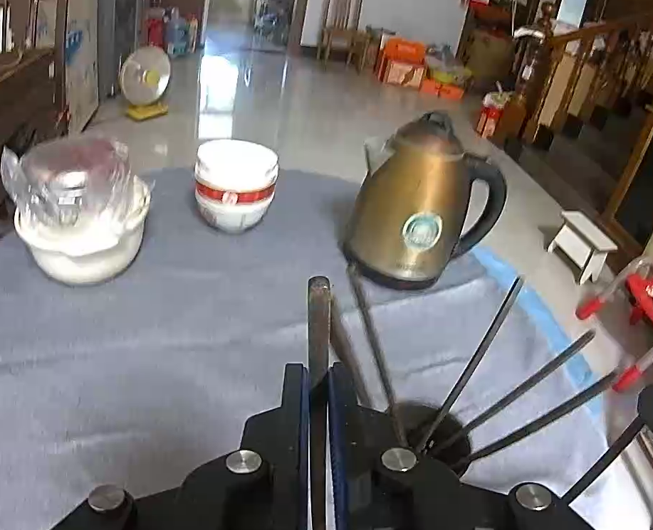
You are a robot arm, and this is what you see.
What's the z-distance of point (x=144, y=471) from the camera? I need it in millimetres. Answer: 338 millimetres
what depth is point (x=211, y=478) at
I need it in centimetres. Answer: 7.4 centimetres
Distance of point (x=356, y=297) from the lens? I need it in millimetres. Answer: 573 millimetres
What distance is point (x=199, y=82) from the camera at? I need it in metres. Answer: 3.102 metres
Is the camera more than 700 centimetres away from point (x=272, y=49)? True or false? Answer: false
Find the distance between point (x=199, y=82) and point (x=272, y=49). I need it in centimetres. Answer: 162.4 centimetres
